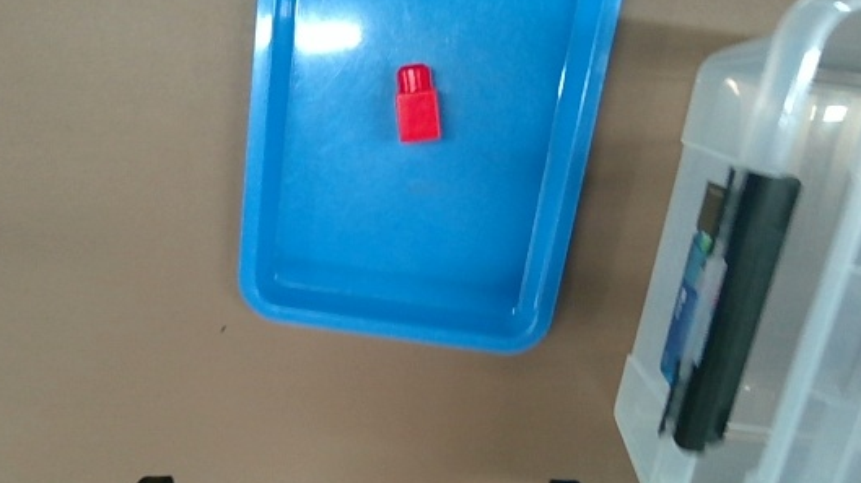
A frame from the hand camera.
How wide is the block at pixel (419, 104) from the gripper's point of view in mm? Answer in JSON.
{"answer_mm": 32}
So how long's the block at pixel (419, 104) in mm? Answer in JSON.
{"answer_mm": 58}
